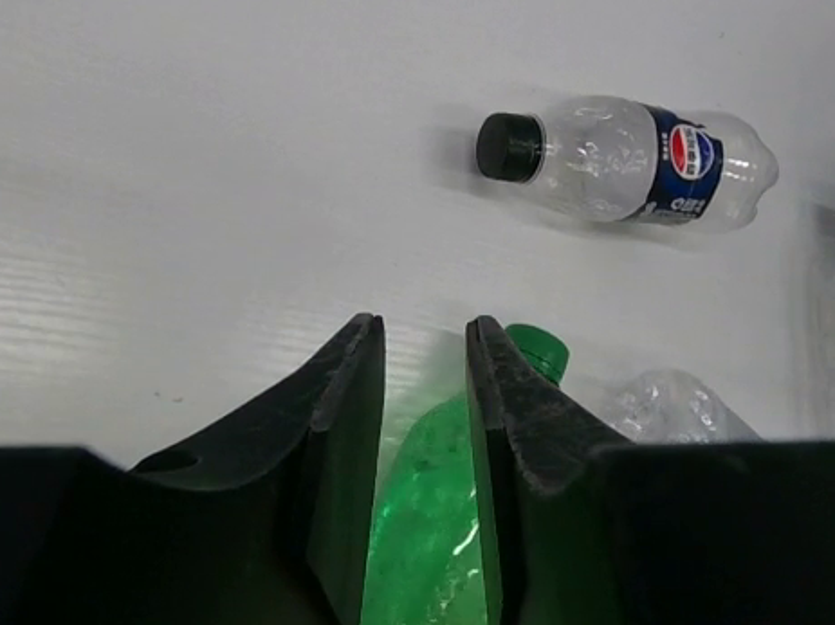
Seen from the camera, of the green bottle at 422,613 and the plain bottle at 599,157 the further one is the plain bottle.
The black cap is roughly 0.030 meters across.
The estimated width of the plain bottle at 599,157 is 0.055 meters.
